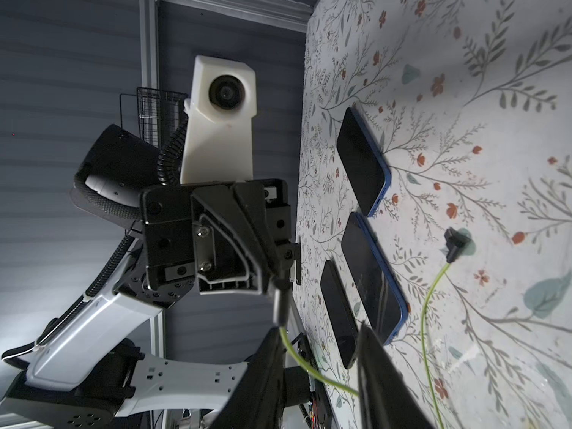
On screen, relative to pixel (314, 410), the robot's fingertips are higher.
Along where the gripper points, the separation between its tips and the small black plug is 9.3 centimetres.
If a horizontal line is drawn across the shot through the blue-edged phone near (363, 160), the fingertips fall below it.
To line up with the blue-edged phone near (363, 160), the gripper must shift right.
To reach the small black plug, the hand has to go right.
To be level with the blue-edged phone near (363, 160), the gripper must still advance 25.2 centimetres.
